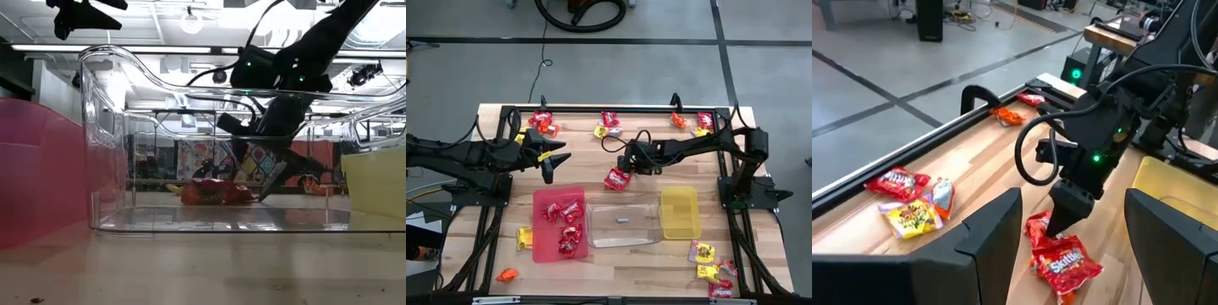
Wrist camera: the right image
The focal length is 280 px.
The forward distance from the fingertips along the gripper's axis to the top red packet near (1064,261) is 20 centimeters.
